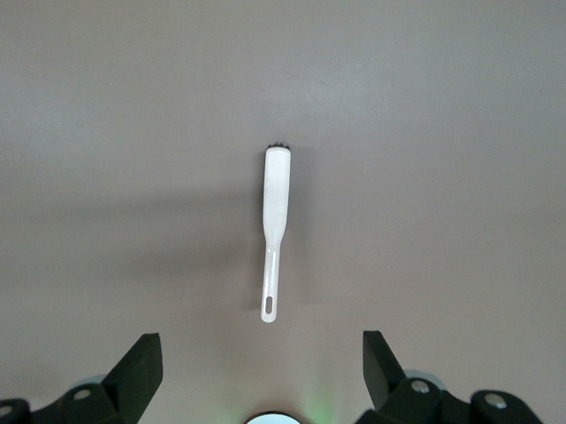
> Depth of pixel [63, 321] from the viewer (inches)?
Roughly 25.0 in
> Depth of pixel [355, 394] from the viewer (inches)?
Roughly 26.7 in
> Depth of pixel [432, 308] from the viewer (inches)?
Roughly 25.0 in
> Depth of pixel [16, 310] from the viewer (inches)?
Roughly 24.7 in
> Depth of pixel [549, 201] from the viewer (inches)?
Roughly 23.3 in
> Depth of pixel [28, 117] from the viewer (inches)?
Roughly 21.6 in
